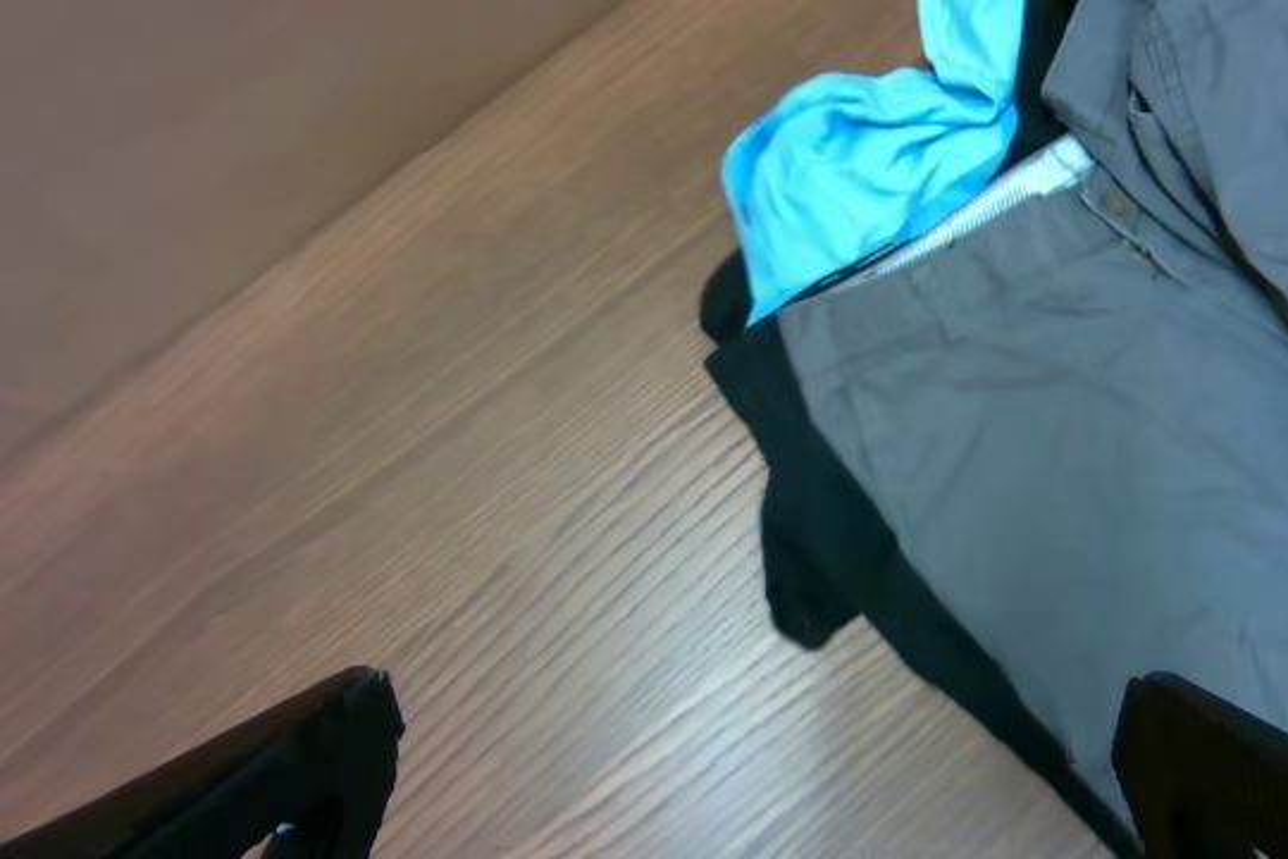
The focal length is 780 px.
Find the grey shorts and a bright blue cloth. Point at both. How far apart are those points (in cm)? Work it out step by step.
Grey shorts: pixel (1193, 406), depth ≈ 36.2 cm
Bright blue cloth: pixel (859, 156), depth ≈ 43.6 cm
Difference across the image ≈ 20.5 cm
Depth difference = 43.6 - 36.2 = 7.4 cm
Straight-line distance = √(difference across the image² + depth difference²) = √(20.5² + 7.4²) = 21.8 cm
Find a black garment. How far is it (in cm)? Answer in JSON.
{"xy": [824, 526], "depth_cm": 38.1}
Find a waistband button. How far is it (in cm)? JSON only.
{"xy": [1117, 204], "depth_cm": 39.4}
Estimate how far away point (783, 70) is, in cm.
48.6
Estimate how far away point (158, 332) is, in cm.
47.6
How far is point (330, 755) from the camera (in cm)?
8.0
